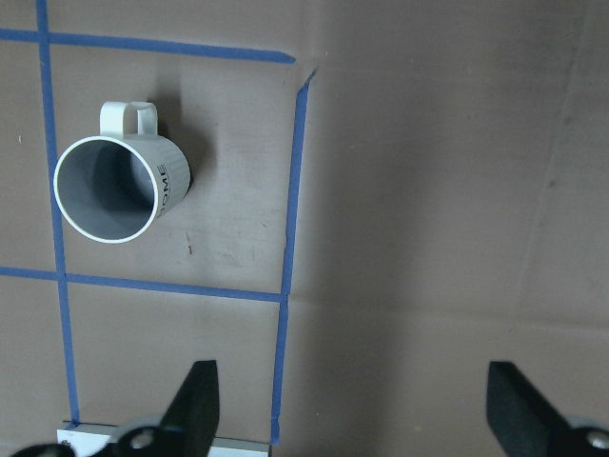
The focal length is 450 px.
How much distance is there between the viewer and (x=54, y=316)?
0.484 meters

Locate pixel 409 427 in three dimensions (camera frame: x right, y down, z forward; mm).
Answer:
(112, 232, 514)

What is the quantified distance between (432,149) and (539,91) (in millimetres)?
105

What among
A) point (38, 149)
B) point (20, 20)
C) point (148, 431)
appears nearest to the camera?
point (148, 431)

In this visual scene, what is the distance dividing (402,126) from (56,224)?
358 mm

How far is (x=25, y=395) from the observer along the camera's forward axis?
1.699 ft

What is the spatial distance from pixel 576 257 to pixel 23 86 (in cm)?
56.0

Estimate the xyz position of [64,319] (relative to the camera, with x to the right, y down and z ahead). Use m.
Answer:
(-0.271, 0.100, 0.485)

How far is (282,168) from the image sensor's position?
1.404 ft

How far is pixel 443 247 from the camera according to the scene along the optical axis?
1.465 ft

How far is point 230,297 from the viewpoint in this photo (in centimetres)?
47.1

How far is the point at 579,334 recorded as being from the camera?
47.2 centimetres

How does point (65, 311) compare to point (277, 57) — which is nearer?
point (277, 57)

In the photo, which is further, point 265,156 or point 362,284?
point 362,284

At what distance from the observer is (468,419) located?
1.664 feet

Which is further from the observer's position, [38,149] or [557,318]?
[557,318]

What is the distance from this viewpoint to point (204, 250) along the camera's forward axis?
456 mm

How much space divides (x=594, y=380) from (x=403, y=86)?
38.4 centimetres

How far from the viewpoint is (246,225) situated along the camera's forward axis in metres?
0.446

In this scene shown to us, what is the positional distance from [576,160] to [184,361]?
0.452 m

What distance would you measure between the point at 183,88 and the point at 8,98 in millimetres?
168

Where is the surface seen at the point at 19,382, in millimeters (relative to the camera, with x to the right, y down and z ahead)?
(-340, 179, 512)

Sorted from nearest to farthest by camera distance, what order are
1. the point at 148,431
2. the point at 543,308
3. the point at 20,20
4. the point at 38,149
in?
the point at 148,431, the point at 20,20, the point at 38,149, the point at 543,308
